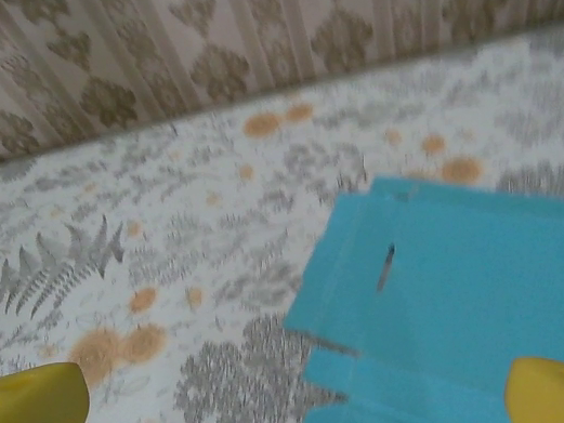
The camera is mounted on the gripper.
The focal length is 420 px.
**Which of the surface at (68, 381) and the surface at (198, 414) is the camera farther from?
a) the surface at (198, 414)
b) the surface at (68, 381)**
a) the surface at (198, 414)

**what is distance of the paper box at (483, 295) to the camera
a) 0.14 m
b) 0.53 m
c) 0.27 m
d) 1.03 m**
c) 0.27 m

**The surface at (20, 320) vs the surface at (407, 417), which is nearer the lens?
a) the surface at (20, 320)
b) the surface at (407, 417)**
b) the surface at (407, 417)

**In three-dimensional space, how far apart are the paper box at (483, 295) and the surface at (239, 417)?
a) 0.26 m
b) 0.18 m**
b) 0.18 m

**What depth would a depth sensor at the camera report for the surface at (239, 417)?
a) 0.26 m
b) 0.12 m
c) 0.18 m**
a) 0.26 m

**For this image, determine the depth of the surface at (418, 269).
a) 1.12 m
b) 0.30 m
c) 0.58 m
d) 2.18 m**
b) 0.30 m

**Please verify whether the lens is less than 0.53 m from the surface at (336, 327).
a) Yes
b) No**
a) Yes

